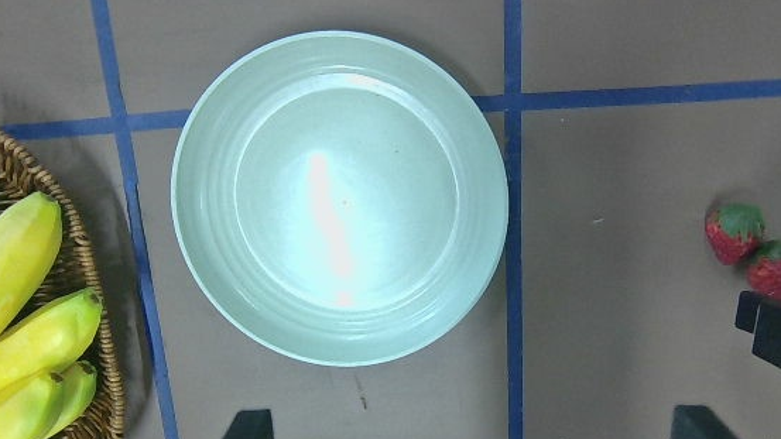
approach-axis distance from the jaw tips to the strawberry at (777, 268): 9 in.
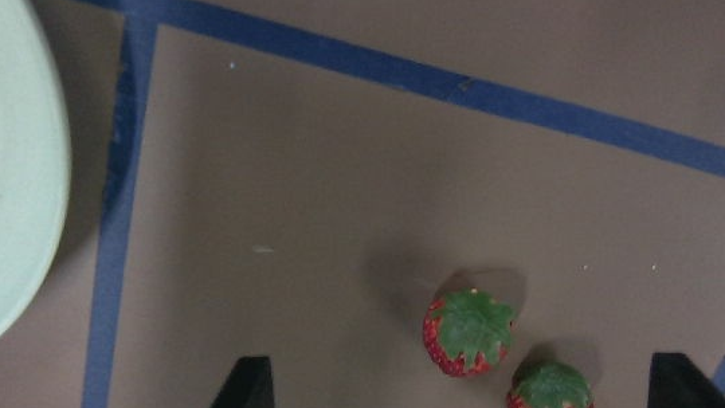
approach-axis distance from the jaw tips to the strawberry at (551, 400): 2 in.
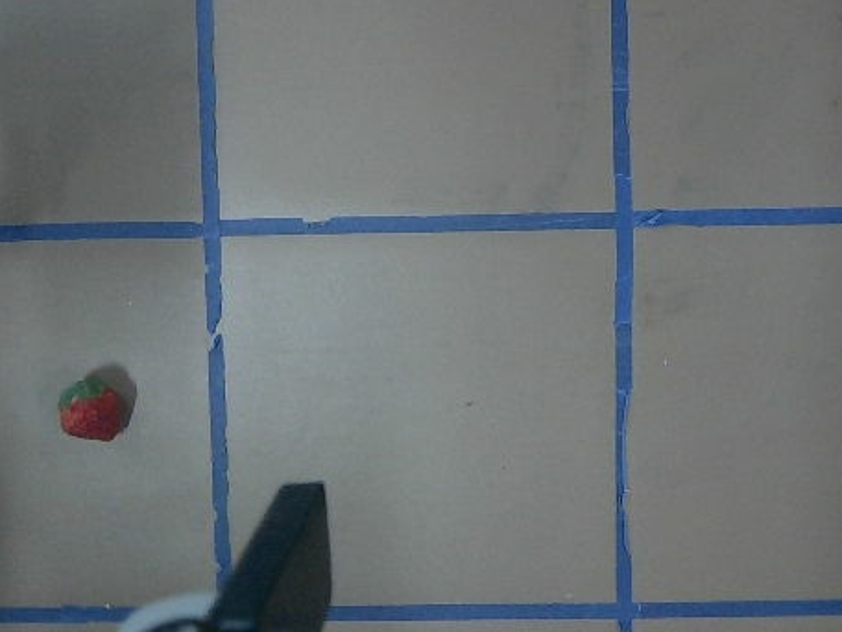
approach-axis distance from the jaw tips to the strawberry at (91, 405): 12 in.
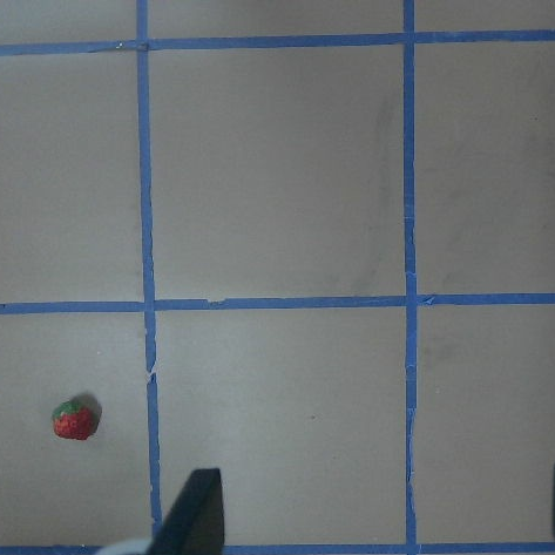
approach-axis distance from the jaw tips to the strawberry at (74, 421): 12 in.
